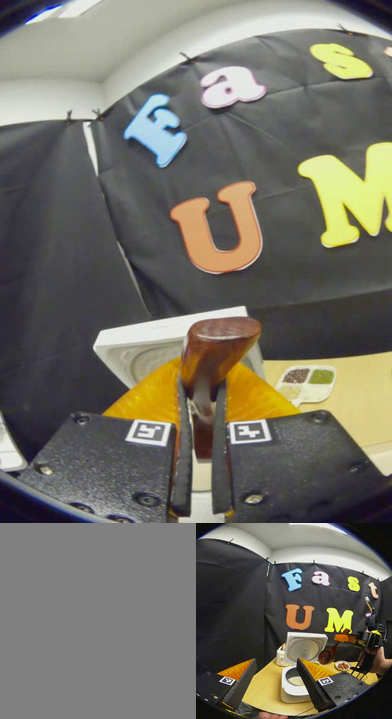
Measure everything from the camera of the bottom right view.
the white toaster at (280,656) z distance from camera (meters) ... 0.617
closest to lens, the spot at (309,644) or the small plate at (343,665) ... spot at (309,644)
depth order the spot at (317,631) vs the spot at (302,648) - farther ... spot at (317,631)
nearest pick (the spot at (287,590), the spot at (227,572)) ... spot at (227,572)
the spot at (274,587) depth (from camera) (meters) ... 0.936
the spot at (323,631) distance to camera (meters) ... 0.878
distance between the small plate at (343,665) and the spot at (302,648) (meters) ... 0.563
